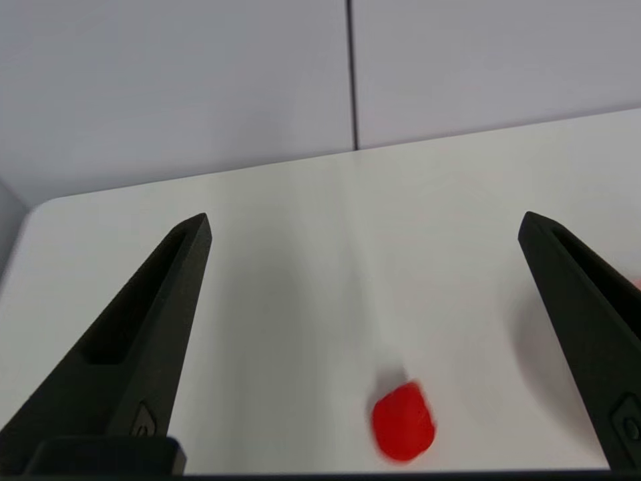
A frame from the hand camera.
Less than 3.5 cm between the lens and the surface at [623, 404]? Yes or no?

no

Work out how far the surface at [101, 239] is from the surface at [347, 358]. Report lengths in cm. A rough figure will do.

29 cm

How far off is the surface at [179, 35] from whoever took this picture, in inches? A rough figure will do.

15 in

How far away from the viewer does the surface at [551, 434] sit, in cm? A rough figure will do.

30 cm

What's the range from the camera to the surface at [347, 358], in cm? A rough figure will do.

35 cm

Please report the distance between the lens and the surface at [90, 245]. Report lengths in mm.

460 mm

